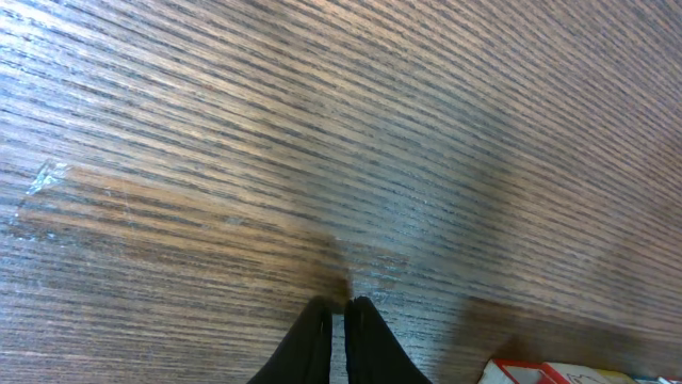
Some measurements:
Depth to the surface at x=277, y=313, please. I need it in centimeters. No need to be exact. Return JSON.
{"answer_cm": 9}
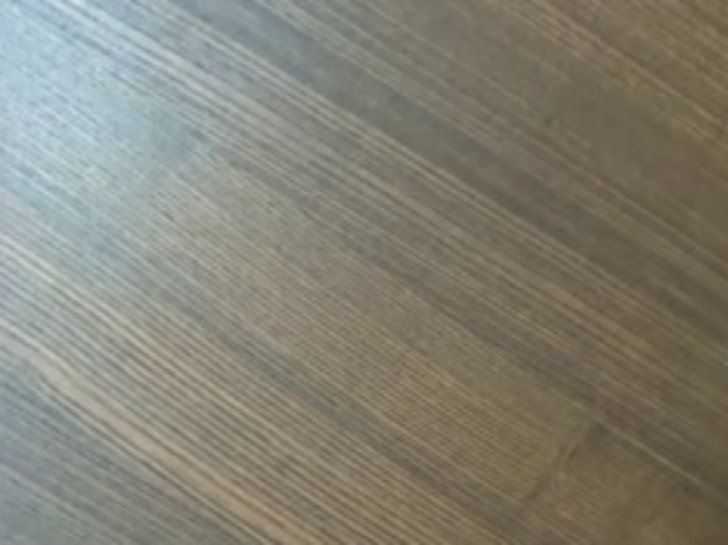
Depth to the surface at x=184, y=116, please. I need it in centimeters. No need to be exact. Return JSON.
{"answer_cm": 35}
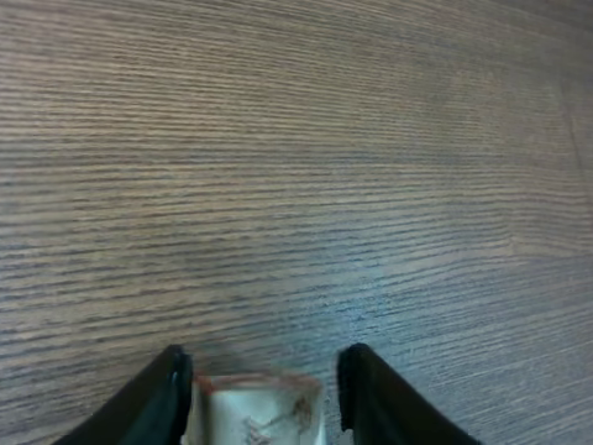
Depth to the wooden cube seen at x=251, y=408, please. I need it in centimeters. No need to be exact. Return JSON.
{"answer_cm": 8}
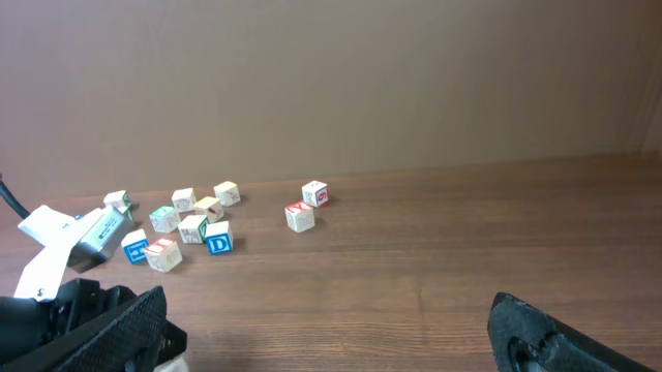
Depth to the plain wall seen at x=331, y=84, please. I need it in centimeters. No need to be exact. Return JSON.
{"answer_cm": 56}
